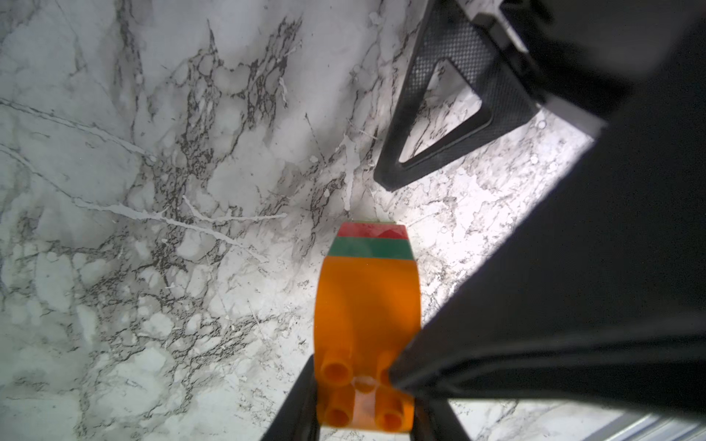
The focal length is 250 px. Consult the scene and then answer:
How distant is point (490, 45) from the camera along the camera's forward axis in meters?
0.08

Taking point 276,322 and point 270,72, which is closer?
point 270,72

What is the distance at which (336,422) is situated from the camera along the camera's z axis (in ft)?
0.24

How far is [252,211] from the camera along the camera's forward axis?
0.16 m

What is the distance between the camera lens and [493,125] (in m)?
0.10

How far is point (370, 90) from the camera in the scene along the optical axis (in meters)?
0.13

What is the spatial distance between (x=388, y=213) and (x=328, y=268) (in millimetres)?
82

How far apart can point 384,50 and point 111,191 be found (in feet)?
0.60

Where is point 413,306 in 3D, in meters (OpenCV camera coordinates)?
(0.016, 0.023, 0.073)

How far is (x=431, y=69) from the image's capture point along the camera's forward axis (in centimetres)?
8.9

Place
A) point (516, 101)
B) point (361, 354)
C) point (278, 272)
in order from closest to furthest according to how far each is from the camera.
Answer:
point (361, 354) < point (516, 101) < point (278, 272)

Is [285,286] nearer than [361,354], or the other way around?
[361,354]

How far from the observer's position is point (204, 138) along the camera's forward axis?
0.14 meters

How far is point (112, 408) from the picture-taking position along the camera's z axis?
0.22 metres

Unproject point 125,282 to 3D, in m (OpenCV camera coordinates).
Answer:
(-0.169, 0.039, 0.176)

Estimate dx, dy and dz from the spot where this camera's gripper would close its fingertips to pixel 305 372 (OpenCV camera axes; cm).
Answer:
(-1.8, -0.5, -1.4)

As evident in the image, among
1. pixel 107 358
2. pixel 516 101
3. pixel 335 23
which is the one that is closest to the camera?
pixel 516 101

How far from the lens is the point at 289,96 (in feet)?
0.44

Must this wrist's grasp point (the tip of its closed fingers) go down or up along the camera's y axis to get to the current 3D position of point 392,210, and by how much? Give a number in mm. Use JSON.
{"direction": "up", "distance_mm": 59}

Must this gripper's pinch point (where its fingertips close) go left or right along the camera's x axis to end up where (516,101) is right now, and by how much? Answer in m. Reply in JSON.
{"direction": "right", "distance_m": 0.058}

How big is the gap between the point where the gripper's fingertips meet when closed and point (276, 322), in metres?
0.11

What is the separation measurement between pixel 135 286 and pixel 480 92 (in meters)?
0.24

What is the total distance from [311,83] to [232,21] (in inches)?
1.83

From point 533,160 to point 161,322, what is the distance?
0.904ft

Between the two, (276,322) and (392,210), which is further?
(276,322)

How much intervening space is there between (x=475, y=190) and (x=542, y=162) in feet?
0.13

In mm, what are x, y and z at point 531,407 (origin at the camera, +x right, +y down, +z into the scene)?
(143, 143, 207)
